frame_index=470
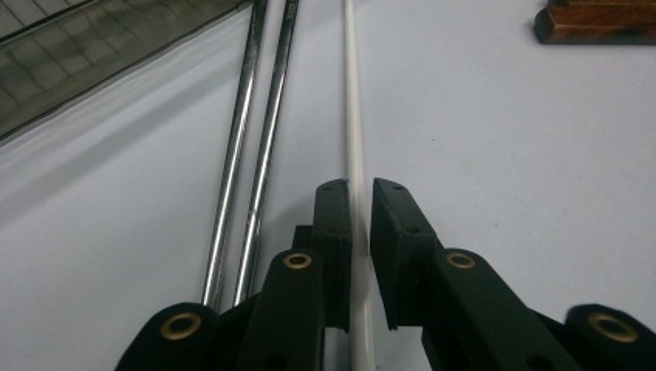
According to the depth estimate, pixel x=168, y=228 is 11.3 cm from the camera.
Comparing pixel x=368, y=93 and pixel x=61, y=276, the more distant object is pixel x=368, y=93.
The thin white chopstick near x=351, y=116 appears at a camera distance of 13.5 cm.
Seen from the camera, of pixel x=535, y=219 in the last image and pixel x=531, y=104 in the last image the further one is pixel x=531, y=104 in the last image.
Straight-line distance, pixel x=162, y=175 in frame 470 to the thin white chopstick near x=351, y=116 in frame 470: 7.5 cm.
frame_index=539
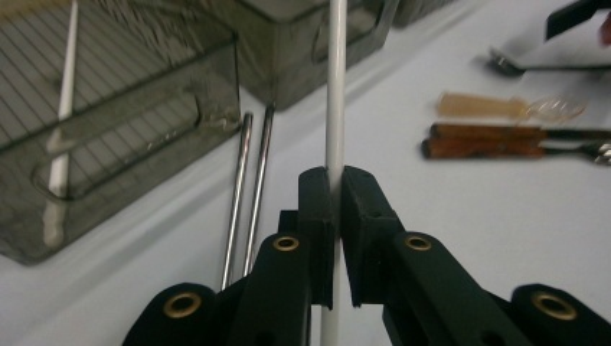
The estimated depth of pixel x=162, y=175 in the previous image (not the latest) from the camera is 12.1 cm.
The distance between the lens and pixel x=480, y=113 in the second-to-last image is 14.1 cm.
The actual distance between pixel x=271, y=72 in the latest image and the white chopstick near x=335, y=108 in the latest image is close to 11.6 cm.
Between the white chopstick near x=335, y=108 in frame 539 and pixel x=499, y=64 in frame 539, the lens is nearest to the white chopstick near x=335, y=108 in frame 539.
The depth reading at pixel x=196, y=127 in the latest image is 19.3 cm.
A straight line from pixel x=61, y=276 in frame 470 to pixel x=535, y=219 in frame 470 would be 16.2 cm long.
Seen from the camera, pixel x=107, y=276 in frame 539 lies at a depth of 16.7 cm.
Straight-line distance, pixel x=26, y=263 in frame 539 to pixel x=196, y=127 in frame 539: 11.2 cm.
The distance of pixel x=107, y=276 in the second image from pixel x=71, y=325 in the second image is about 2.6 cm.
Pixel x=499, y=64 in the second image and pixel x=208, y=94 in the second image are 28.4 cm apart.
